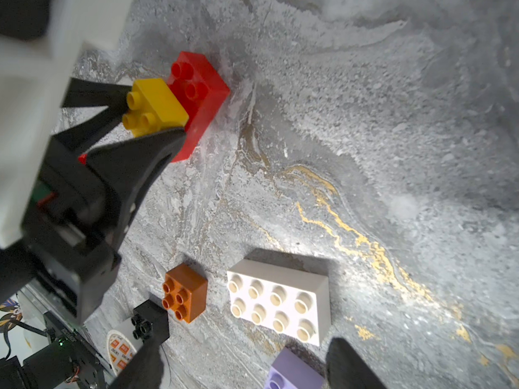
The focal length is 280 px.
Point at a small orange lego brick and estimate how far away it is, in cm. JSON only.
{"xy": [185, 283], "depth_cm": 22.8}
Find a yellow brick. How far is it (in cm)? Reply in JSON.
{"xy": [157, 112], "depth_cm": 16.7}
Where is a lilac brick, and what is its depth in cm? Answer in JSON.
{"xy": [294, 383], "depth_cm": 18.0}
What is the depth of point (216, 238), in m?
0.22
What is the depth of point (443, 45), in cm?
11.3
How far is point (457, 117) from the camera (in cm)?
11.5
